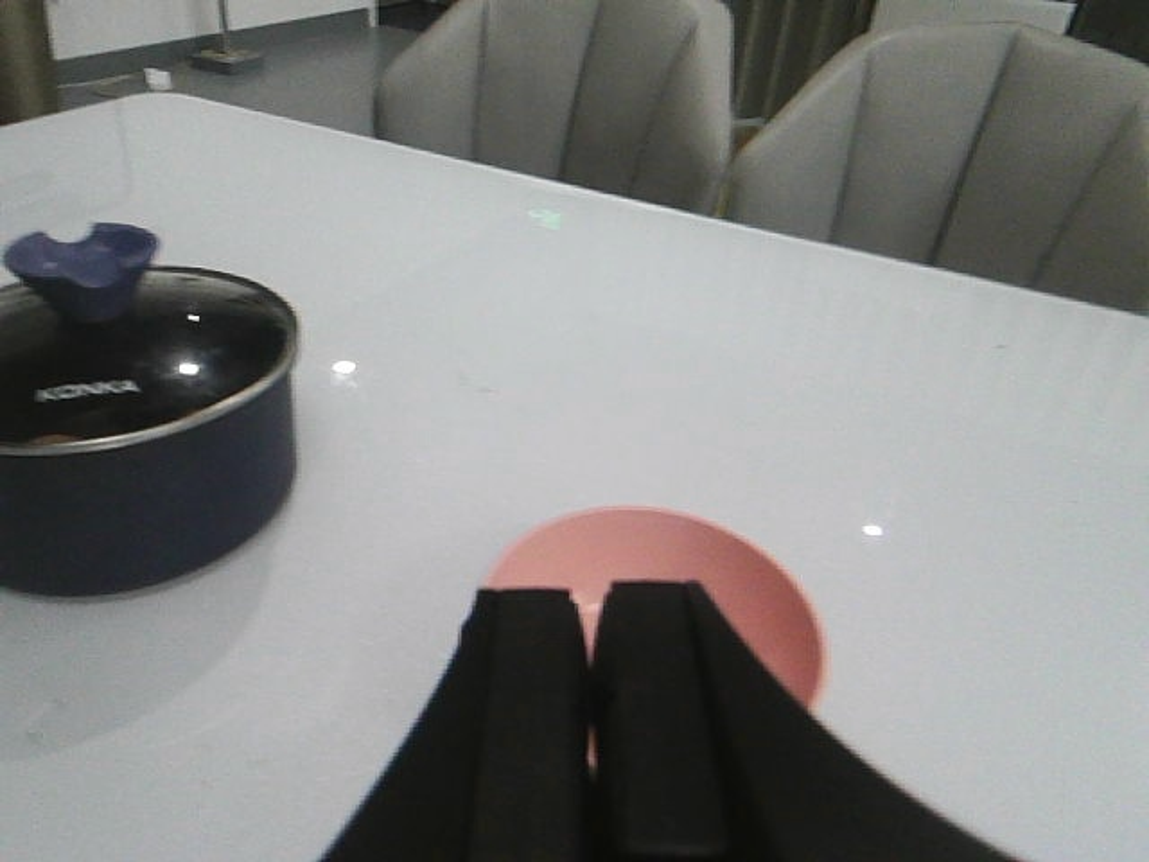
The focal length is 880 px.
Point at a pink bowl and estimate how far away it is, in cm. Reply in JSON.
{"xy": [580, 552], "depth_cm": 38.9}
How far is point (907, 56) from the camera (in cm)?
102.1
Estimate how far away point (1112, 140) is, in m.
0.931
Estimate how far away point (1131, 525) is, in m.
0.510
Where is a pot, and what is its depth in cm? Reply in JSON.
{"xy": [149, 430], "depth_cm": 35.3}
